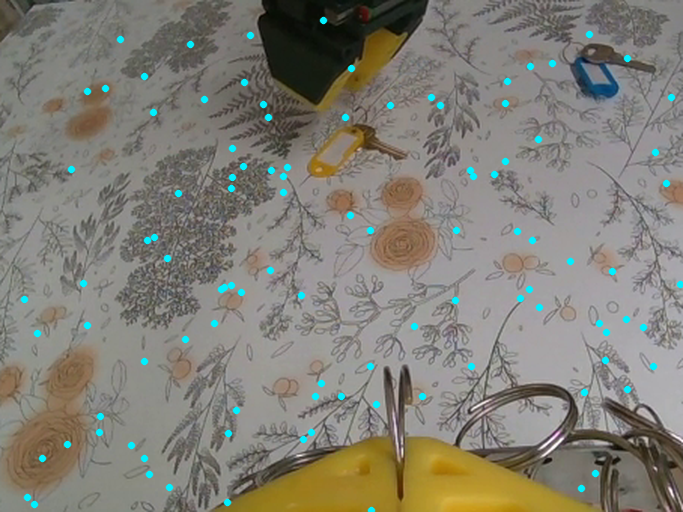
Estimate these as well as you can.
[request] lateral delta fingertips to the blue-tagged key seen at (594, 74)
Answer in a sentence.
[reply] It's 14.2 cm to the right.
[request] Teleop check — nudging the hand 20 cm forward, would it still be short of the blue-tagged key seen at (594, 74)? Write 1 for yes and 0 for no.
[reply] 1
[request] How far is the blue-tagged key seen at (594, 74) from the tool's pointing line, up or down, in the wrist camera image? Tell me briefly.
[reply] Should be 0.4 cm up.
